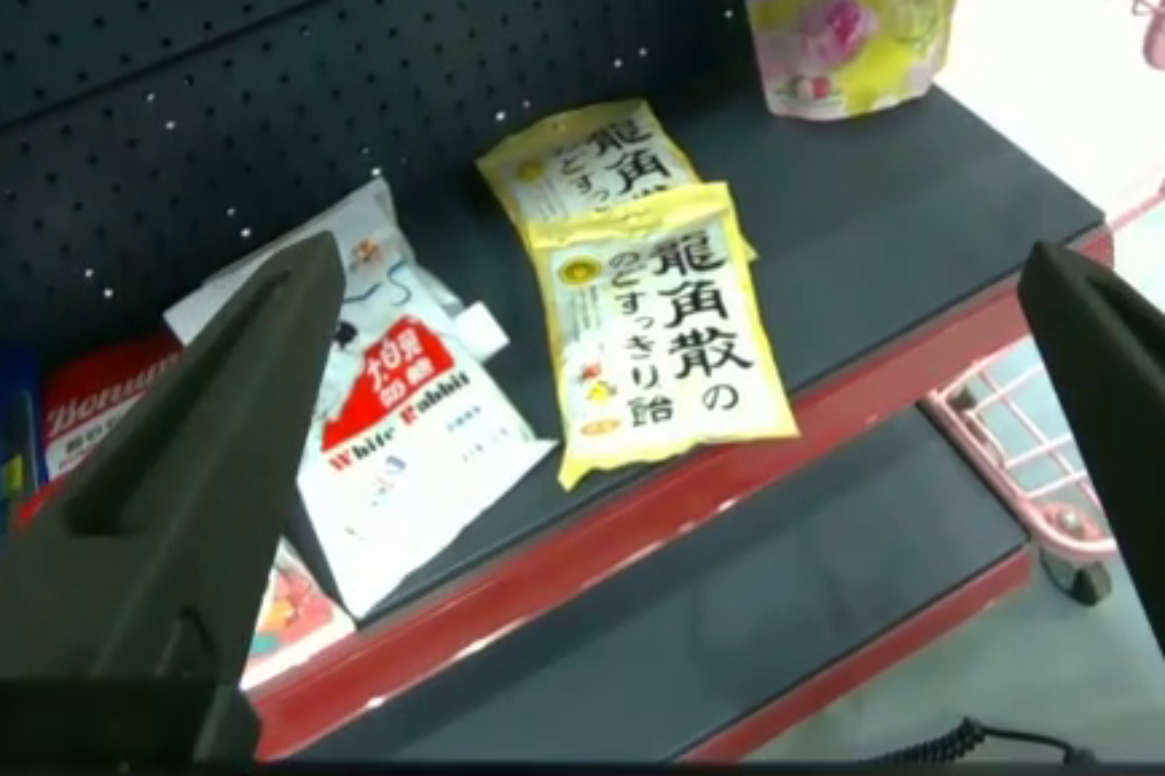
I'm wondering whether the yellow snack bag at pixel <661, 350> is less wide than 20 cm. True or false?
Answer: True.
